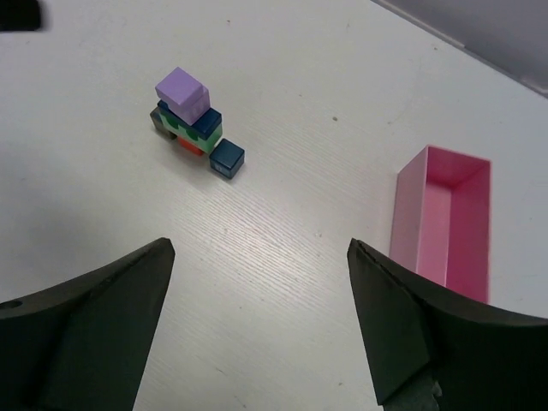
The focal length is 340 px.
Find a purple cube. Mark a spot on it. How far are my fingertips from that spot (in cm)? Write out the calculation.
Where the fingertips would meet: pixel (260, 248), depth ≈ 14.9 cm
Purple cube: pixel (185, 96), depth ≈ 30.3 cm
Forward = object depth - fingertip depth = 30.3 - 14.9 = 15.4 cm
Right of the fingertips ≈ -7.4 cm
Down from the fingertips ≈ -12.0 cm
Total distance = sqrt(forward^2 + right^2 + down^2) = sqrt(15.4^2 + (-7.4)^2 + (-12.0)^2) = 20.9 cm
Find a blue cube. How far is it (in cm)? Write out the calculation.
Pixel: (227, 156)
Edge pixels: (218, 172), (235, 145)
Size in the image = sqrt((235 - 218)^2 + (172 - 145)^2) = 32 px
True size ≈ 3.6 cm
Depth = focal length * true size / size in the image = 340 * 3.6 / 32 = 38.2 cm
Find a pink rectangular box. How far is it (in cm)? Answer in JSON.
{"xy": [442, 210], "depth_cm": 41.0}
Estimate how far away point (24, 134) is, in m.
0.390
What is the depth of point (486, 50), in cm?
51.9
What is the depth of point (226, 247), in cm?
37.3
